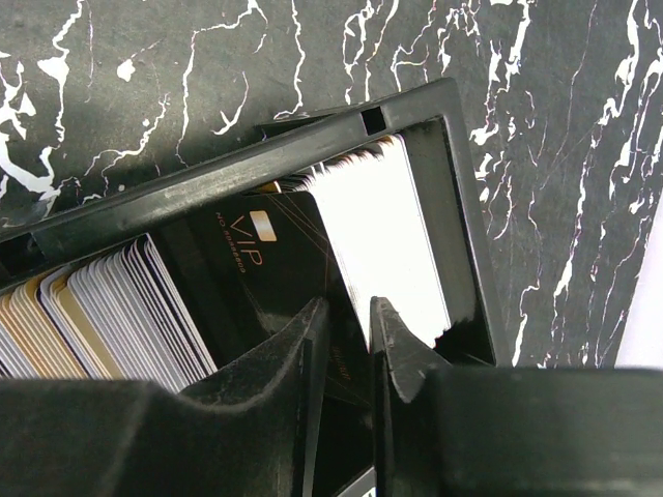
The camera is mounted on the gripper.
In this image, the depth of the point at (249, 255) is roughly 6.2 in.
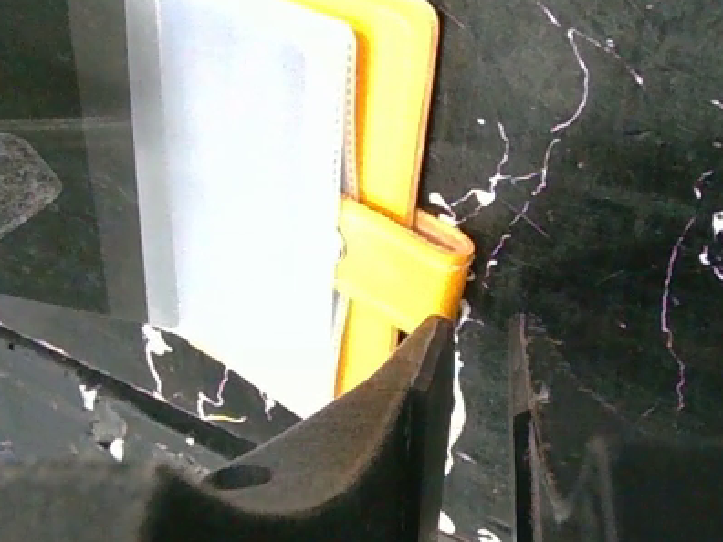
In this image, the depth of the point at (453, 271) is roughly 6.0 in.
